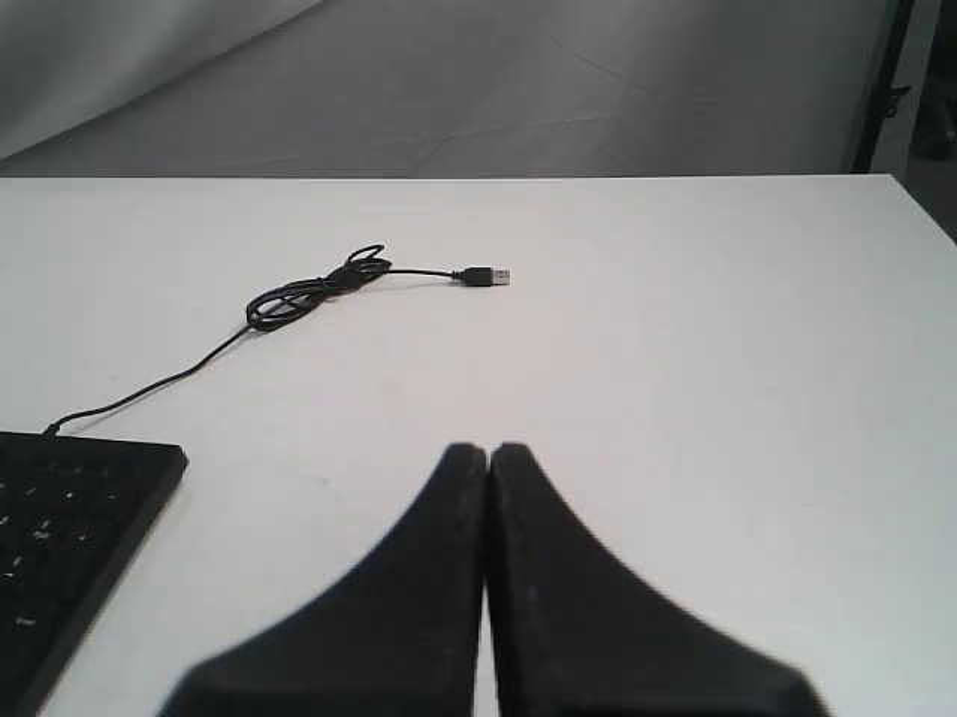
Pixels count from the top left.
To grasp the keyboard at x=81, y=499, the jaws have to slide left.
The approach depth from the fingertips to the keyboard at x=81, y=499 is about 18.2 centimetres.
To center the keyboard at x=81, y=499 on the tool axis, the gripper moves 17.4 centimetres to the left and 11.2 centimetres down.
